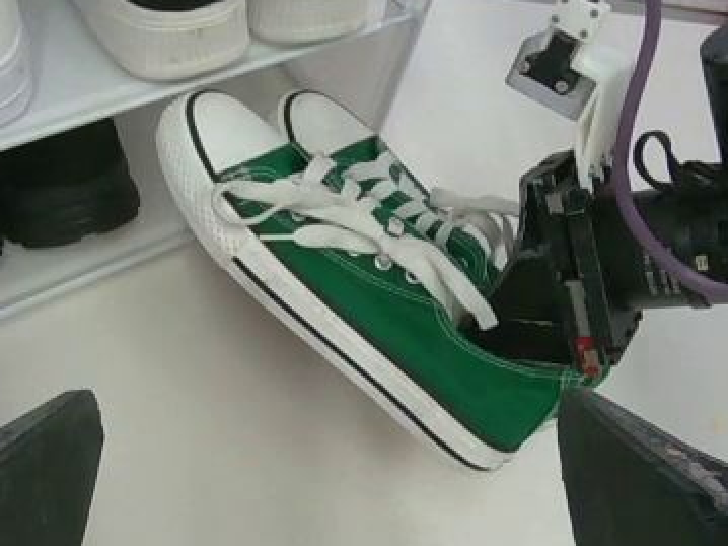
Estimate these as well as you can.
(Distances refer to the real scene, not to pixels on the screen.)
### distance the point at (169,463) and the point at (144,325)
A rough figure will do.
about 9 cm

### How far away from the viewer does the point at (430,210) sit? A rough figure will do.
about 46 cm

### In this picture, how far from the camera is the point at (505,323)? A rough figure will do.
about 42 cm

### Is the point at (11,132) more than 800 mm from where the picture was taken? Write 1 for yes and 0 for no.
0

